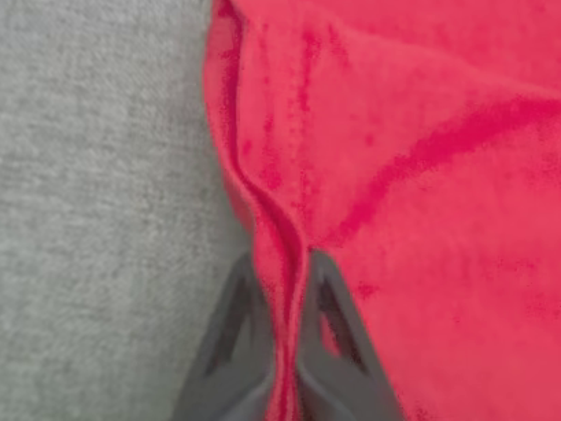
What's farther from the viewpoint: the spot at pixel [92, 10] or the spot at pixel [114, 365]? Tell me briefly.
The spot at pixel [92, 10] is farther.
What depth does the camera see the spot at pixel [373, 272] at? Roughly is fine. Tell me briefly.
I'd estimate 11cm.
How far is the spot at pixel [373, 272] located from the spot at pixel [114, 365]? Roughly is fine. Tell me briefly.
4cm or so.
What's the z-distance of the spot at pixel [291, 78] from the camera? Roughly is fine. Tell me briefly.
Its depth is about 12cm.
